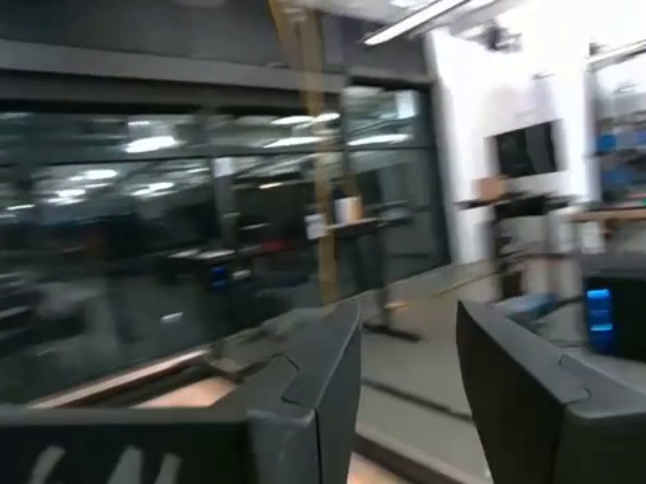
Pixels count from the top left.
Estimate how far from the lens the spot at pixel (559, 39) is.
Answer:
I'd say 13.8 ft.
how far between the spot at pixel (86, 58) and the spot at pixel (194, 104)
Answer:
My estimate is 2.8 ft.
Distance from camera: which is greater, the spot at pixel (288, 218) or the spot at pixel (123, 121)?
Answer:
The spot at pixel (123, 121), by depth.
